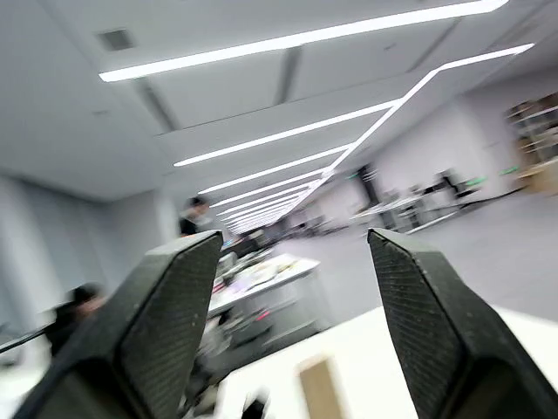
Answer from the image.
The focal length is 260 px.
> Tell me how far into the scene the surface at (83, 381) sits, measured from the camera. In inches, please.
1.9 inches
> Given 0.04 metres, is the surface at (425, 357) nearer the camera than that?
no
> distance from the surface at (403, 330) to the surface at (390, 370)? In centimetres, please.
56.2 centimetres
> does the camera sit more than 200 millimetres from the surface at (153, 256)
no
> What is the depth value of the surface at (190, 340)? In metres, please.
0.078 metres
